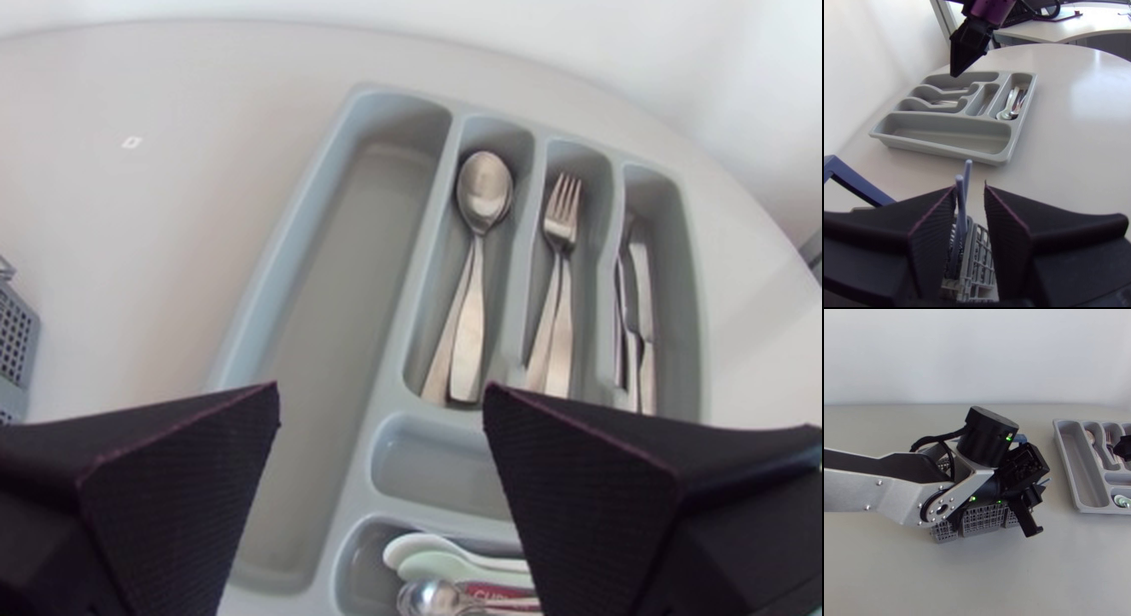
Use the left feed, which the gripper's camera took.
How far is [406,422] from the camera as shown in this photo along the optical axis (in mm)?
222

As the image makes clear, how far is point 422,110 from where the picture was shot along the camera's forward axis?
0.33m

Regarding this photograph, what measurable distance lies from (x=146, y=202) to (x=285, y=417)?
216 millimetres

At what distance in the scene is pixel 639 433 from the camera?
6.5 centimetres

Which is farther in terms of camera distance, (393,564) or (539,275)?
(539,275)

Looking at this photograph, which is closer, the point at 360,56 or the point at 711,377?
the point at 711,377

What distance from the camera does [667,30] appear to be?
0.42 m

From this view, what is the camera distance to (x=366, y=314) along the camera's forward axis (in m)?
0.29

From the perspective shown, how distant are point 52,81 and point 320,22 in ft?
1.23

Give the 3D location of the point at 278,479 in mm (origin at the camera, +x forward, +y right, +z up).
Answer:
(235, -73, -97)

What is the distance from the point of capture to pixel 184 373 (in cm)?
25.7

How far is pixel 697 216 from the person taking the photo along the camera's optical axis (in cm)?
38.9

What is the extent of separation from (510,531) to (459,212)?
230 mm

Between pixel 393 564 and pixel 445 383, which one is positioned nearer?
pixel 393 564

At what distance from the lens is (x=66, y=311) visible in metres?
0.26

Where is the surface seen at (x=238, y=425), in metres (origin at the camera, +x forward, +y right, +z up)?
(0.086, -0.035, -0.025)

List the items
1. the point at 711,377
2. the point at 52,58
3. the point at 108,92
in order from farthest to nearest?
the point at 52,58 → the point at 108,92 → the point at 711,377

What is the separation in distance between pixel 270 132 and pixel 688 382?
38.7 cm

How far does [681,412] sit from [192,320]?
0.32 meters

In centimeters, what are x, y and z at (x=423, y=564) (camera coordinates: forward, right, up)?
(20.9, 0.8, -13.4)

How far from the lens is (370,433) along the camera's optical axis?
21.2cm

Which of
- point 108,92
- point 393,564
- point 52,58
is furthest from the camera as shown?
point 52,58

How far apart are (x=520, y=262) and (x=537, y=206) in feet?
0.14
